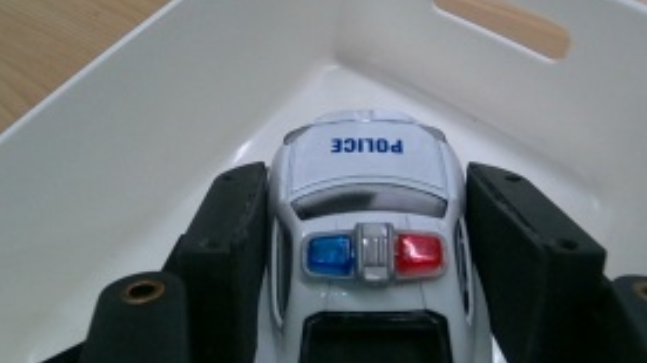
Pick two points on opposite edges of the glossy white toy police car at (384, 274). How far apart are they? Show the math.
Real size ~ 3.7 cm
Edge pixels: (268, 274), (477, 274)
Apparent size = 477 - 268 = 209 px
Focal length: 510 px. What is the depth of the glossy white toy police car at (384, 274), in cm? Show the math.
Distance = focal length * real size / apparent size = 510 * 3.7 / 209 = 9.0 cm
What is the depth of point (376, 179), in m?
0.093
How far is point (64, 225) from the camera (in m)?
0.223
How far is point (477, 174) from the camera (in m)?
0.096
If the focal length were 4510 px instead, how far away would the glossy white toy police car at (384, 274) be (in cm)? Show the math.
Distance = focal length * real size / apparent size = 4510 * 3.7 / 209 = 79.8 cm
